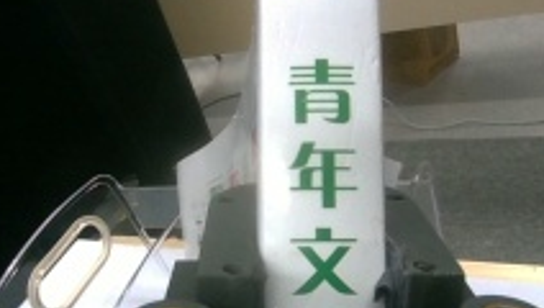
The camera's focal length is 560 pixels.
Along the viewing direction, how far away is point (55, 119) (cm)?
It's about 148.8cm away.
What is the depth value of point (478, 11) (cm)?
Depth: 148.9cm.
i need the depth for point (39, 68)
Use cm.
It's 144.9cm away.
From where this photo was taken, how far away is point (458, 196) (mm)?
Approximately 1469mm.
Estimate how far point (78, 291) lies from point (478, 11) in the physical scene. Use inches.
54.0in
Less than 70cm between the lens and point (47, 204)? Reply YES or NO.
NO.
